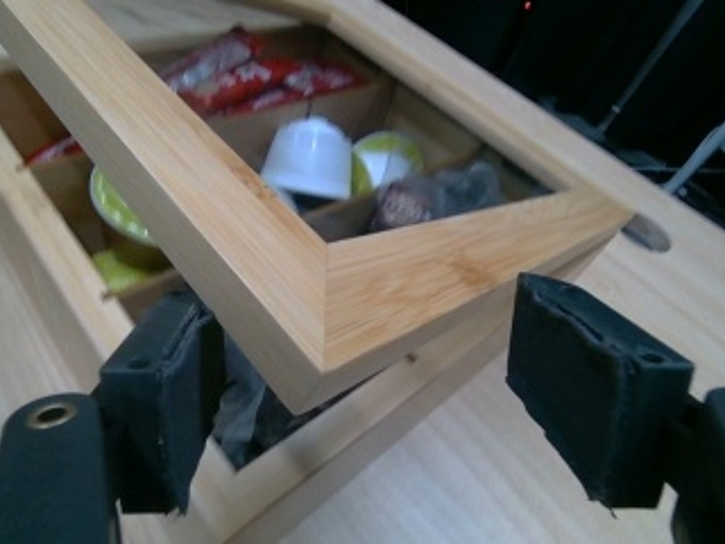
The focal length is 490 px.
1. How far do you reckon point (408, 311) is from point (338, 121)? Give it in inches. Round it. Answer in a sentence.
A straight line from point (408, 311) to point (338, 121) would be 8 inches long.
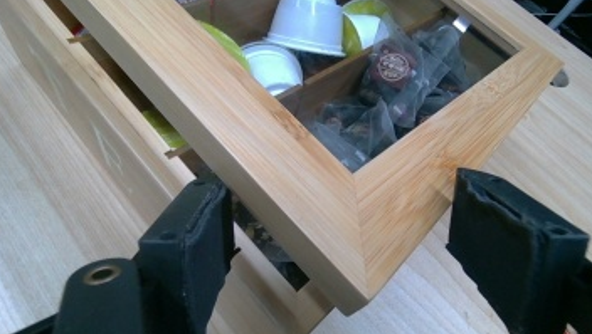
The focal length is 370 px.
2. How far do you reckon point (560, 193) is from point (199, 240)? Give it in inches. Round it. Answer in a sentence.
A straight line from point (560, 193) to point (199, 240) would be 12 inches long.
